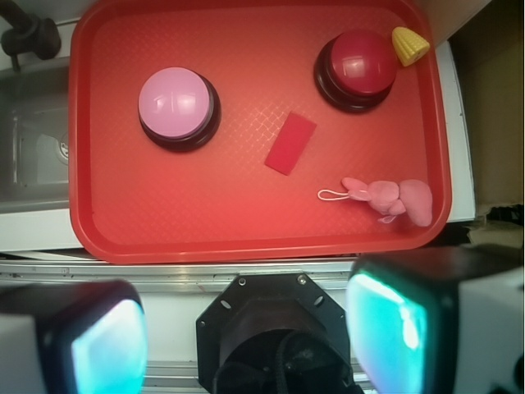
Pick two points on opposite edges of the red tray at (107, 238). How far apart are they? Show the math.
Real size ≈ 41.4 cm
Opposite edges: (69, 132), (445, 132)
Size in pixels = 445 − 69 = 376 px
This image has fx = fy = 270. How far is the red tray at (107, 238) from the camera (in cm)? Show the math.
Distance = focal length × real size ÷ size in pixels = 270 × 41.4 ÷ 376 = 29.7 cm
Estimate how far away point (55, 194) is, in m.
0.292
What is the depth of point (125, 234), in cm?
29.1
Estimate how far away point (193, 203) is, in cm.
29.3
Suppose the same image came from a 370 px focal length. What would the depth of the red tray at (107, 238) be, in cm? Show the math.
Distance = focal length × real size ÷ size in pixels = 370 × 41.4 ÷ 376 = 40.7 cm
